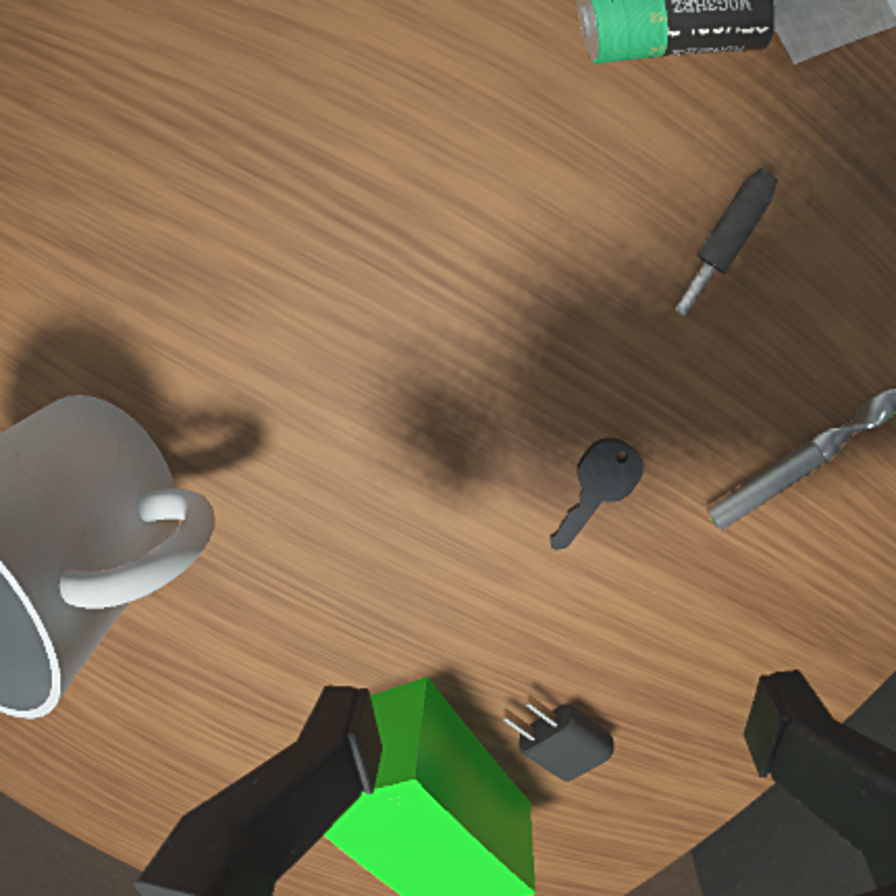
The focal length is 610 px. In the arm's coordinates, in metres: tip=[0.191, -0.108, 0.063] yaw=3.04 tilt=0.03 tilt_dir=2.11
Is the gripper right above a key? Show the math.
Key: pixel (599, 485)
Where the gripper would land: (543, 528)
Offset right in the image: about 0.018 m
Offset up in the image: about 0.017 m
Image right, in the arm's axes = (cos(yaw), sin(yaw)) = (cos(3.04), sin(3.04)) = (-0.995, 0.101)
Image up, in the arm's axes = (-sin(yaw), cos(yaw)) = (-0.101, -0.995)
Move = offset right * image right + offset up * image up = 0.018 * (-0.995, 0.101) + 0.017 * (-0.101, -0.995) = (-0.020, -0.015) m
New position = tip + move = (0.191, -0.108) + (-0.020, -0.015) = (0.171, -0.123) m
Length of the move = sqrt((-0.020)^2 + (-0.015)^2) = 0.025 m
Lined up (within 0.02 m)? 0.025 >= 0.02, so no
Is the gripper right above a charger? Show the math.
Charger: pixel (562, 739)
Where the gripper would land: (543, 528)
Offset right in the image: about 0.007 m
Offset up in the image: about -0.093 m
Image right, in the arm's axes = (cos(yaw), sin(yaw)) = (cos(3.04), sin(3.04)) = (-0.995, 0.101)
Image up, in the arm's axes = (-sin(yaw), cos(yaw)) = (-0.101, -0.995)
Move = offset right * image right + offset up * image up = 0.007 * (-0.995, 0.101) + (-0.093) * (-0.101, -0.995) = (0.002, 0.093) m
New position = tip + move = (0.191, -0.108) + (0.002, 0.093) = (0.193, -0.015) m
Length of the move = sqrt(0.002^2 + 0.093^2) = 0.093 m
Lined up (within 0.02 m)? 0.093 >= 0.02, so no
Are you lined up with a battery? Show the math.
Battery: pixel (672, 19)
Where the gripper would land: (543, 528)
Offset right in the image: about 0.032 m
Offset up in the image: about 0.159 m
Image right, in the arm's axes = (cos(yaw), sin(yaw)) = (cos(3.04), sin(3.04)) = (-0.995, 0.101)
Image up, in the arm's axes = (-sin(yaw), cos(yaw)) = (-0.101, -0.995)
Move = offset right * image right + offset up * image up = 0.032 * (-0.995, 0.101) + 0.159 * (-0.101, -0.995) = (-0.048, -0.155) m
New position = tip + move = (0.191, -0.108) + (-0.048, -0.155) = (0.143, -0.263) m
Length of the move = sqrt((-0.048)^2 + (-0.155)^2) = 0.162 m
Lined up (within 0.02 m)? 0.162 >= 0.02, so no
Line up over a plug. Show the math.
Plug: pixel (730, 231)
Where the gripper would land: (543, 528)
Offset right in the image: about 0.054 m
Offset up in the image: about 0.101 m
Image right, in the arm's axes = (cos(yaw), sin(yaw)) = (cos(3.04), sin(3.04)) = (-0.995, 0.101)
Image up, in the arm's axes = (-sin(yaw), cos(yaw)) = (-0.101, -0.995)
Move = offset right * image right + offset up * image up = 0.054 * (-0.995, 0.101) + 0.101 * (-0.101, -0.995) = (-0.064, -0.095) m
New position = tip + move = (0.191, -0.108) + (-0.064, -0.095) = (0.127, -0.203) m
Length of the move = sqrt((-0.064)^2 + (-0.095)^2) = 0.115 m
Lined up before the move (within 0.02 m)? 0.115 >= 0.02, so no
